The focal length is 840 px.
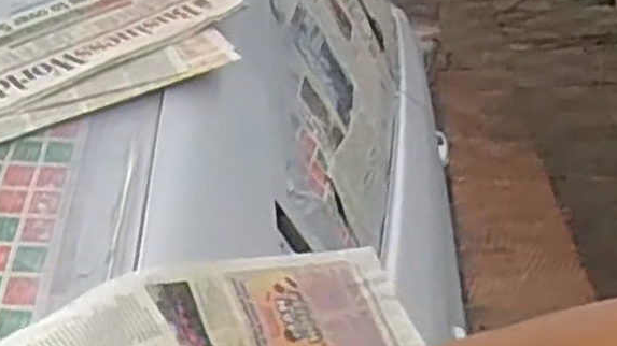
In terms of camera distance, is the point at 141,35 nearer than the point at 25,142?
No

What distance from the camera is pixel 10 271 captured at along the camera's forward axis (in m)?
0.609

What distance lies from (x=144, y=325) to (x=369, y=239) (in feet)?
1.358

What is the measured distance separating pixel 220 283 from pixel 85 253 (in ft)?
0.351

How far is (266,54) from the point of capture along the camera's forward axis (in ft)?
2.992

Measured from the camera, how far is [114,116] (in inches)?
28.82

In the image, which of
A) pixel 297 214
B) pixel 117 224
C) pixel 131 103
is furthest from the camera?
pixel 297 214

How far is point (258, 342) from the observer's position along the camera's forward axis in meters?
0.656

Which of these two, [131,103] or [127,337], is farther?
[131,103]

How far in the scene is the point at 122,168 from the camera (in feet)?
2.300

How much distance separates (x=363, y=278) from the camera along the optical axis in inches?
30.60

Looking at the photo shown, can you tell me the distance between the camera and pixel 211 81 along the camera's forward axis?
0.785 meters

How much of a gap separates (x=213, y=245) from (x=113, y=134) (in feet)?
0.429

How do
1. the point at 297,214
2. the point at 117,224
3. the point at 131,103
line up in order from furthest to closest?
the point at 297,214, the point at 131,103, the point at 117,224

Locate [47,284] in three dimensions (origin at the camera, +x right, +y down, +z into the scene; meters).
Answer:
(-0.191, 0.082, 0.604)

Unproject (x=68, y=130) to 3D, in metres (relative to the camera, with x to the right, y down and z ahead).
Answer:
(-0.207, -0.037, 0.710)

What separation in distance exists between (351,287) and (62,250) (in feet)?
0.872

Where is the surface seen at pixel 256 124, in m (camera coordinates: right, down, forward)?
(-0.051, -0.048, 0.817)

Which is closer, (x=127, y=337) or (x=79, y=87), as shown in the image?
(x=127, y=337)

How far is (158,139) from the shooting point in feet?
2.424

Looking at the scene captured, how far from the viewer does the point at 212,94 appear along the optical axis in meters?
0.786

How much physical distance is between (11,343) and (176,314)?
0.116 m

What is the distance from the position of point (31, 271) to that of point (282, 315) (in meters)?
0.202
